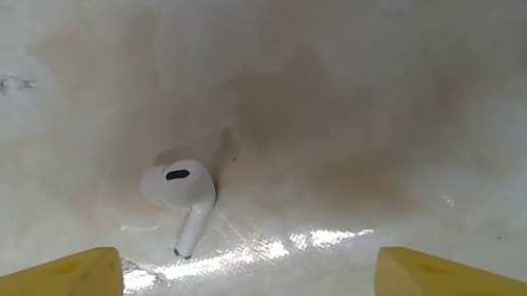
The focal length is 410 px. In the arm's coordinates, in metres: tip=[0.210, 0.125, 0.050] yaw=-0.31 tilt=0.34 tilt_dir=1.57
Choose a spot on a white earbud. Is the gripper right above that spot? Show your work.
White earbud: pixel (181, 192)
Going straight down, the gripper lands at: (261, 204)
Offset right in the image ≈ -0.025 m
Offset up in the image ≈ 0.006 m
Image right, in the arm's axes = (cos(yaw), sin(yaw)) = (cos(-0.31), sin(-0.31)) = (0.952, -0.305)
Image up, in the arm's axes = (-sin(yaw), cos(yaw)) = (0.305, 0.952)
Move = offset right * image right + offset up * image up = -0.025 * (0.952, -0.305) + 0.006 * (0.305, 0.952) = (-0.022, 0.013) m
Goal = tip + move = (0.210, 0.125) + (-0.022, 0.013) = (0.188, 0.138) m
Length of the move = sqrt((-0.022)^2 + 0.013^2) = 0.026 m
Lined up (within 0.02 m)? 0.026 >= 0.02, so no
